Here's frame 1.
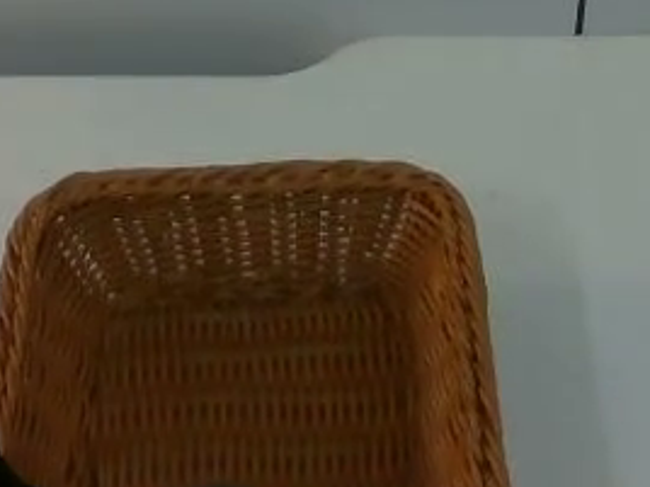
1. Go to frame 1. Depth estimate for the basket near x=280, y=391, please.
Approximately 63.6 cm.
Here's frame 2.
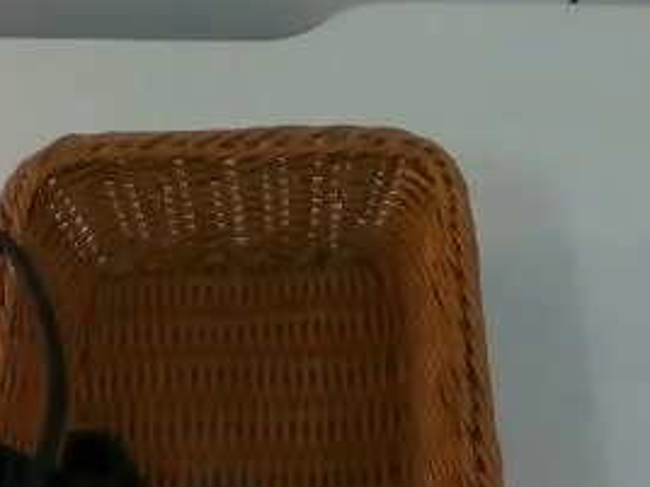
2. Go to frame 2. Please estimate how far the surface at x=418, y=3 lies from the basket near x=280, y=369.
That's roughly 24.0 cm.
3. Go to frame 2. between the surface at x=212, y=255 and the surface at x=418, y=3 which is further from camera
The surface at x=418, y=3 is the more distant one.
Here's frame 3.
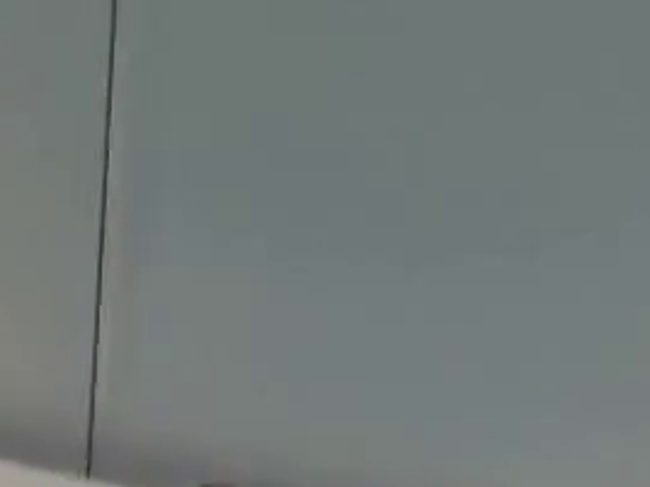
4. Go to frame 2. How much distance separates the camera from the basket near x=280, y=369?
The camera is 63.1 cm from the basket near x=280, y=369.
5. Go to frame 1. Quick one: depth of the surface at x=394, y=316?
The camera is 65.5 cm from the surface at x=394, y=316.
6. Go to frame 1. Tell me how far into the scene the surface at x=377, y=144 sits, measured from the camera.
It's 73.2 cm away.
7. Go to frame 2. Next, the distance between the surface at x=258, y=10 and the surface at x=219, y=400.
Around 25.3 cm, point to point.
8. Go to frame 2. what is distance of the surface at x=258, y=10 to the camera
Somewhere near 78.8 cm.
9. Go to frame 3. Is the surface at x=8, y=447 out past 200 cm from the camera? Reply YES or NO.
NO.
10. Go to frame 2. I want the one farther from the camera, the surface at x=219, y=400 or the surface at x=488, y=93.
The more distant is the surface at x=488, y=93.
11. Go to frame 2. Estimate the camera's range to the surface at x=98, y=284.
That's 65.8 cm.
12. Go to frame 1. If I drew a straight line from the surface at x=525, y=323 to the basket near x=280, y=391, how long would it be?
approx 11.4 cm
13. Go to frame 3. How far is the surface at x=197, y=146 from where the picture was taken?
87.8 cm, roughly.
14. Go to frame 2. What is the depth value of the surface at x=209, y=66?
Maybe 75.3 cm.
